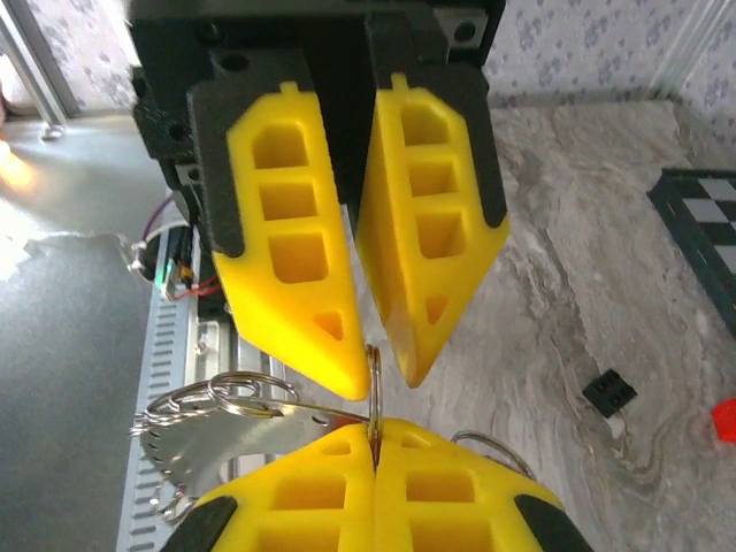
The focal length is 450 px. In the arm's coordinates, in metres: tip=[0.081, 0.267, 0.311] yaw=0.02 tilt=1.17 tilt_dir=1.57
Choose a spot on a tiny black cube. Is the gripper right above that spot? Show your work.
Tiny black cube: pixel (606, 391)
Going straight down, the gripper lands at: (374, 446)
Gap right in the image ≈ 0.231 m
Gap up in the image ≈ 0.156 m
Image right, in the arm's axes = (cos(yaw), sin(yaw)) = (cos(0.02), sin(0.02)) = (1.000, 0.020)
Image up, in the arm's axes = (-sin(yaw), cos(yaw)) = (-0.020, 1.000)
Move = gap right × image right + gap up × image up = 0.231 × (1.000, 0.020) + 0.156 × (-0.020, 1.000) = (0.228, 0.161) m
Goal = tip + move = (0.081, 0.267) + (0.228, 0.161) = (0.309, 0.428) m
Length of the move = √(0.228² + 0.161²) = 0.279 m
Lined up (within 0.02 m)? 0.279 ≥ 0.02, so no
